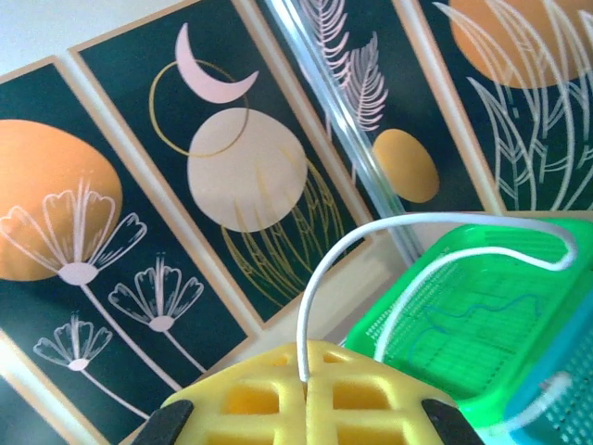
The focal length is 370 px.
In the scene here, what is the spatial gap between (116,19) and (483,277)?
817 millimetres

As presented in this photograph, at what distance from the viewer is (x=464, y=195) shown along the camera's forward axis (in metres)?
0.700

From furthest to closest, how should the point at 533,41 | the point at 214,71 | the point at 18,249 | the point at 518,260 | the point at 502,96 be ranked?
the point at 214,71, the point at 518,260, the point at 18,249, the point at 502,96, the point at 533,41

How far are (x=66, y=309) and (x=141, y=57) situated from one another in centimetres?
46.3

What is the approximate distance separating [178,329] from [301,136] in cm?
47.2

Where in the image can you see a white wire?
(314, 278)

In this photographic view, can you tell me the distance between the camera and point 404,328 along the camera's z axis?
64.2 centimetres

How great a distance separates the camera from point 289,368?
75 mm

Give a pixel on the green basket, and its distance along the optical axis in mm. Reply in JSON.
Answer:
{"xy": [463, 321], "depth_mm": 623}

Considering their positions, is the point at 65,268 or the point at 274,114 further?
the point at 274,114

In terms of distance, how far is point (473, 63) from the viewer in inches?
21.11

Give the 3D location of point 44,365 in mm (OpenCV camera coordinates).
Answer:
(-426, 236, 614)

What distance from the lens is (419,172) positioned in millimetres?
762

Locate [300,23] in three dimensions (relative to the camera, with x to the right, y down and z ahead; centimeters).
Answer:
(0.9, -42.3, 75.9)

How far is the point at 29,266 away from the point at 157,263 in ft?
0.661

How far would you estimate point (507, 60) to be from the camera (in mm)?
496

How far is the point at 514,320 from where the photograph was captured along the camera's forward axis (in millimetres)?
566

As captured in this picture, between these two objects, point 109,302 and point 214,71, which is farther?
point 214,71

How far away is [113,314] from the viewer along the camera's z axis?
2.151ft
